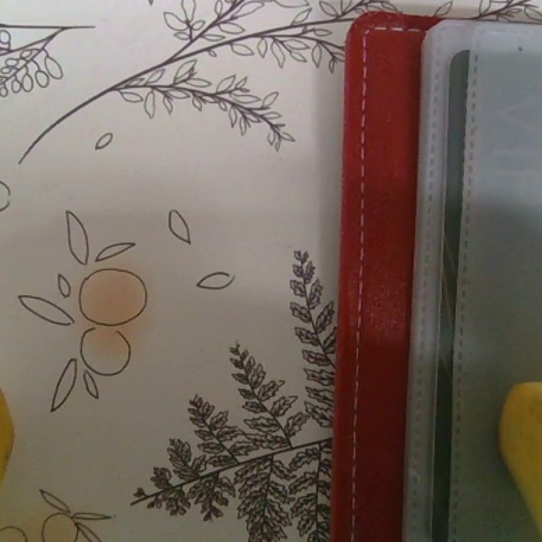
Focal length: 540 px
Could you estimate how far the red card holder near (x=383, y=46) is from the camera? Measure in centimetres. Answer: About 10.0 cm
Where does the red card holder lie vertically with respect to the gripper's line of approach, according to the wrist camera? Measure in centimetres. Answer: Up: 5.5 cm
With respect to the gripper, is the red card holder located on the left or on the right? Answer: Right
